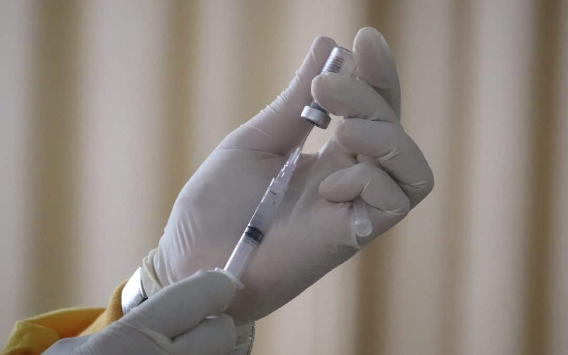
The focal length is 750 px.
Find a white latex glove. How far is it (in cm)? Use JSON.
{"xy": [311, 184], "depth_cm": 34.8}
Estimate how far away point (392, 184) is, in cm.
32.5
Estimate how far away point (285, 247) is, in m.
0.334
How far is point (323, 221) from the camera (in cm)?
32.9
